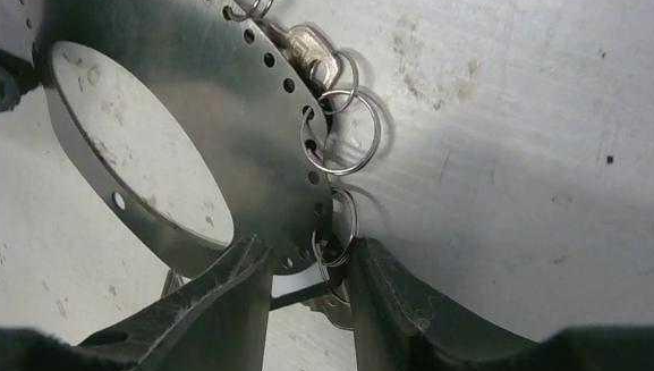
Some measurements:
viewer distance to the spot at pixel (47, 86): 8.5in
viewer distance to the spot at pixel (563, 79): 4.3in
viewer distance to the spot at pixel (210, 169): 6.9in
